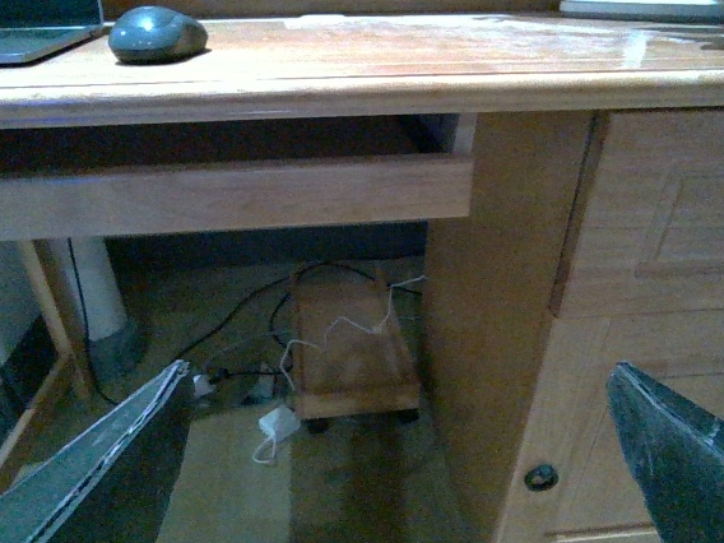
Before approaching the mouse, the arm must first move 6.4 in to the left and 1.2 in up.
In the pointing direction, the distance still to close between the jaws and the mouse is 13.4 in.
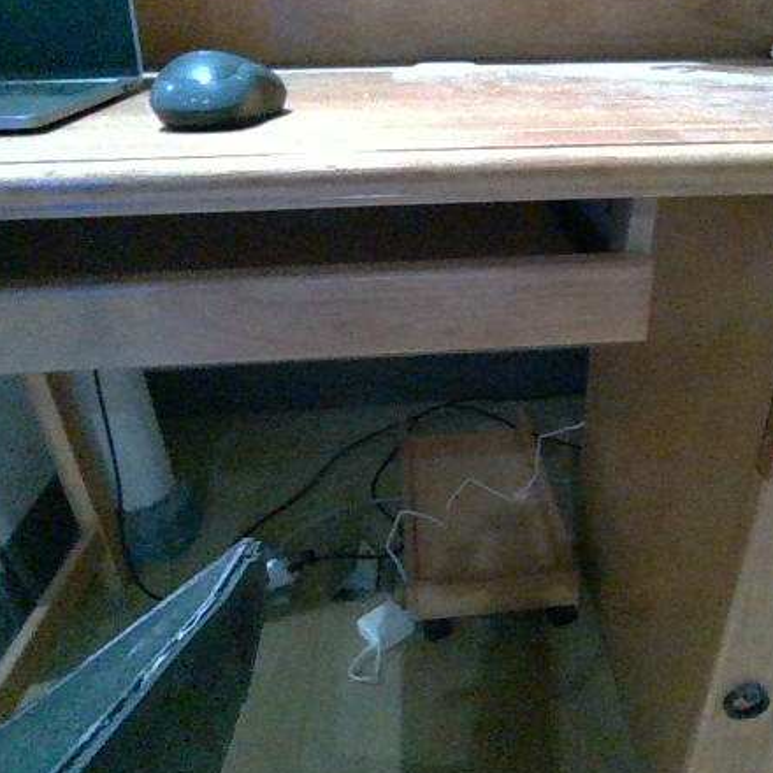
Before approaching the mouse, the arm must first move 6.3 in to the left and 1.2 in up.
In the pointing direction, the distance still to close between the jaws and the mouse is 13.3 in.
